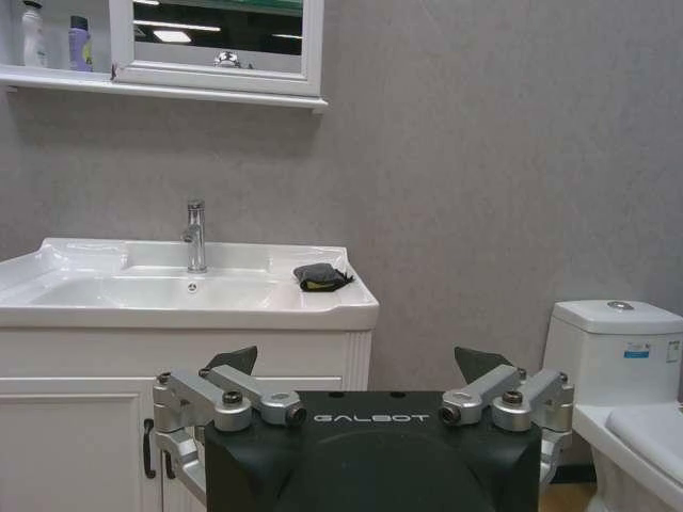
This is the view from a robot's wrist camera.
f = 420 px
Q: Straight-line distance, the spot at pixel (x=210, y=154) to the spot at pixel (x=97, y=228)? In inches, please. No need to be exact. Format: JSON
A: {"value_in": 14}
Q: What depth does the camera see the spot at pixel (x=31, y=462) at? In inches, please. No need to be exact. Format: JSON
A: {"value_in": 29}
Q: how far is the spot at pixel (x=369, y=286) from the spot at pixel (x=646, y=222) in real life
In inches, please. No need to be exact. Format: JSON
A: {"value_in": 35}
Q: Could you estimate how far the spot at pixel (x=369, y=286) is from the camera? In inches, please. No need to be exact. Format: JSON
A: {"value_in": 48}
